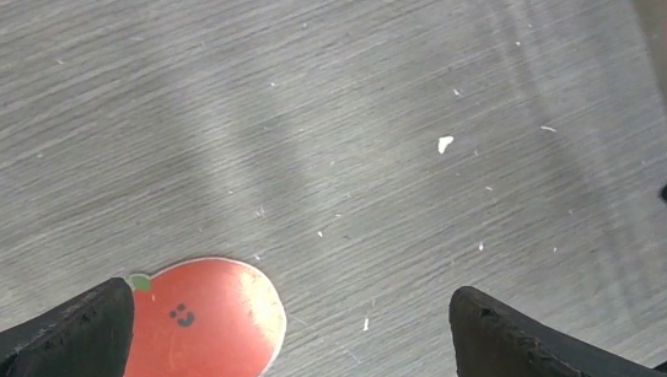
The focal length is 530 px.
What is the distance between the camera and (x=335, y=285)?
281 mm

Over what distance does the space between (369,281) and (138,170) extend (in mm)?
132

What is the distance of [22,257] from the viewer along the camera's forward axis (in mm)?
233

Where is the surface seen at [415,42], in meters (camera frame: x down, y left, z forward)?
(-0.074, -0.041, 0.282)

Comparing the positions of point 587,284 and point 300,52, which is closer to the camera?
point 300,52

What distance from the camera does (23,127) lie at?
0.753 ft

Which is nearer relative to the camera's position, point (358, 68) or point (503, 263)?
point (358, 68)

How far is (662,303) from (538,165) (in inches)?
5.29

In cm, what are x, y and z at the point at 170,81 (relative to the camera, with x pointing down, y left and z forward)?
(-5.0, 7.7, 24.7)

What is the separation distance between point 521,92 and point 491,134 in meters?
0.028

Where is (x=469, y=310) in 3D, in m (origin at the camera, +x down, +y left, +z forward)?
(0.030, -0.033, 0.131)

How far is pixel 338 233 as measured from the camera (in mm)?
278

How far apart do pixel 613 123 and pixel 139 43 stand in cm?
26.6

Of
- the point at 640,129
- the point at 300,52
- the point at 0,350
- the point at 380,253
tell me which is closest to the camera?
the point at 0,350

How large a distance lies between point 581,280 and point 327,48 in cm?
20.7

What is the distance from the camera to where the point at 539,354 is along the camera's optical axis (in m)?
0.095

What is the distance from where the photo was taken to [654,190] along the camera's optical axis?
33.8 cm

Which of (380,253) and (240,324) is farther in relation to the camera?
(380,253)

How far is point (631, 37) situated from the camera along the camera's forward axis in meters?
0.322

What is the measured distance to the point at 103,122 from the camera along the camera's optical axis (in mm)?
240

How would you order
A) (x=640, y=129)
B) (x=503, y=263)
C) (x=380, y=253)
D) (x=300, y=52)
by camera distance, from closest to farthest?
(x=300, y=52) → (x=380, y=253) → (x=503, y=263) → (x=640, y=129)

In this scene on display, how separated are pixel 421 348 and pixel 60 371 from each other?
0.233 m

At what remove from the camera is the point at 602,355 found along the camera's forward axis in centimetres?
9.4
